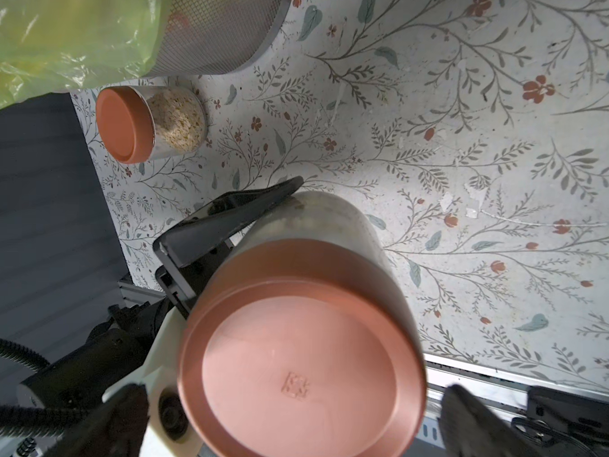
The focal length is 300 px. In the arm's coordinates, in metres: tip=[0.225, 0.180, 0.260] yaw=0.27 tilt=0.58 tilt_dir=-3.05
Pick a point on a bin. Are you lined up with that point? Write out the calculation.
Bin: pixel (224, 17)
Going straight down, the gripper lands at: (301, 397)
Offset right in the picture ≈ -0.183 m
Offset up in the picture ≈ 0.148 m
Picture right, in the arm's axes = (cos(yaw), sin(yaw)) = (cos(0.27), sin(0.27)) = (0.964, 0.267)
Picture up, in the arm's axes = (-sin(yaw), cos(yaw)) = (-0.267, 0.964)
Move = offset right × picture right + offset up × picture up = -0.183 × (0.964, 0.267) + 0.148 × (-0.267, 0.964) = (-0.216, 0.094) m
Goal = tip + move = (0.225, 0.180) + (-0.216, 0.094) = (0.009, 0.274) m
Distance to move = √((-0.216)² + 0.094²) = 0.236 m
Lined up (within 0.02 m)? 0.236 ≥ 0.02, so no
